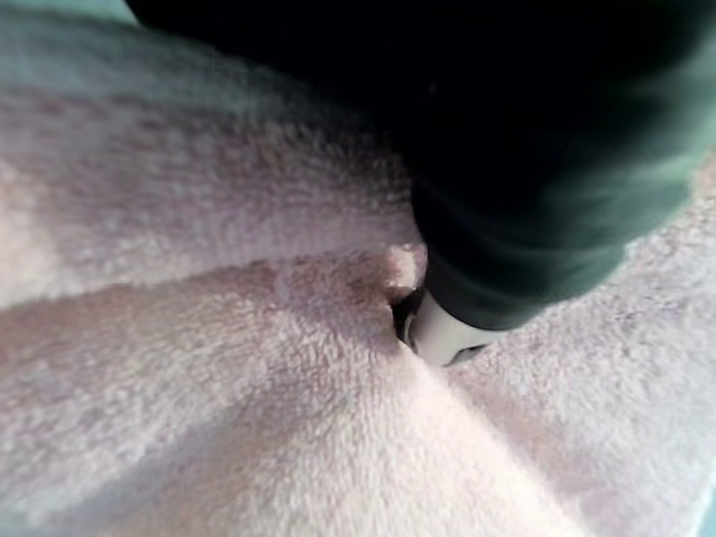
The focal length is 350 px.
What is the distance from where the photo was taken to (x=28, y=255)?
3.00 inches

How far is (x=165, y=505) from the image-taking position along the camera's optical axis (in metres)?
0.096

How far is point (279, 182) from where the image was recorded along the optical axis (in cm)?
7.9

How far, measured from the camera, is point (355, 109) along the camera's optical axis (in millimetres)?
81

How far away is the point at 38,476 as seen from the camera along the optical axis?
0.087 meters

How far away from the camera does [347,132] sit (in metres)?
0.080

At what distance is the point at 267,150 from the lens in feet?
0.249

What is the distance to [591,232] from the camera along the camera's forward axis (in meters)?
0.069

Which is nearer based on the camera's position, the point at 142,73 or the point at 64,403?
the point at 142,73

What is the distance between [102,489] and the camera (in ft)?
0.302

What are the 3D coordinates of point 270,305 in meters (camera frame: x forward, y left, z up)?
(0.088, 0.024, -0.004)

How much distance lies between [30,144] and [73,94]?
1.4 centimetres

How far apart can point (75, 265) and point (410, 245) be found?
0.263 feet

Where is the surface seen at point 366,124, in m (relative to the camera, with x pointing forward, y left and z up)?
(0.082, 0.000, 0.038)

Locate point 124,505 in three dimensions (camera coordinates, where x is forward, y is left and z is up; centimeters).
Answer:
(9.3, 6.4, -5.8)

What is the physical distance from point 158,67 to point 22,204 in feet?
0.132

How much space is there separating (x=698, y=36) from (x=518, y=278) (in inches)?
1.85

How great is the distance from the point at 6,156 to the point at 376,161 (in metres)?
0.073
